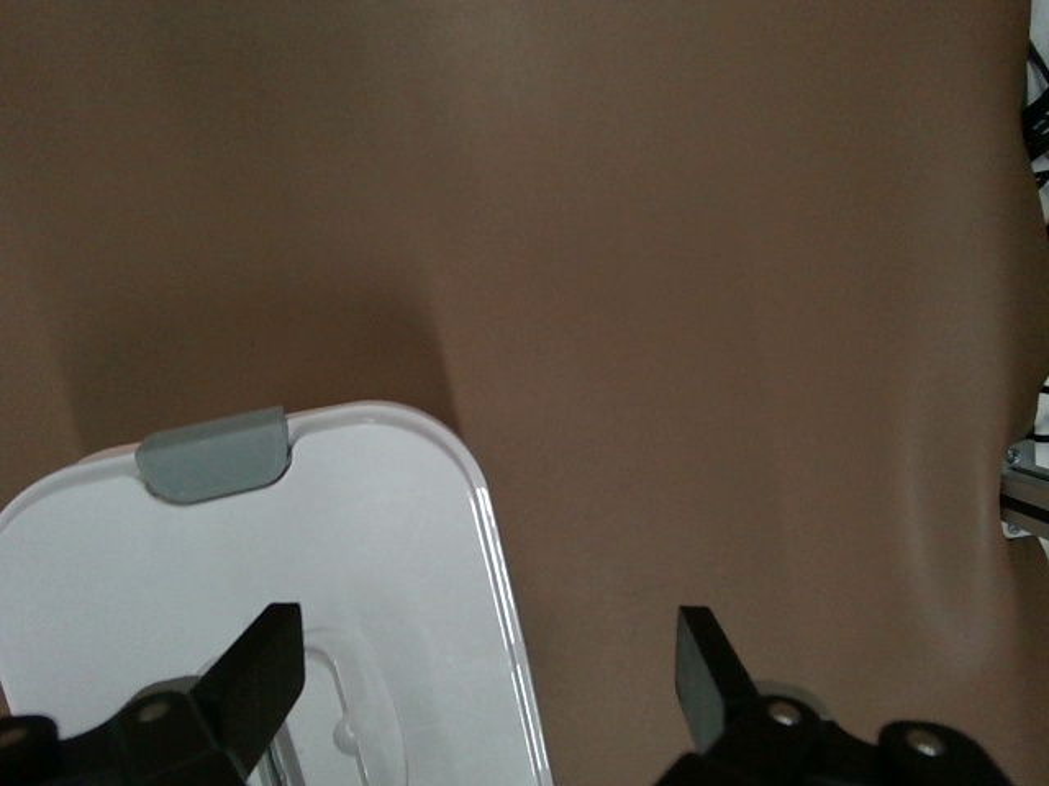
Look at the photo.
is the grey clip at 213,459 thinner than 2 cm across No.
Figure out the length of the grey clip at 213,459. I make the grey clip at 213,459 about 7.0 cm.
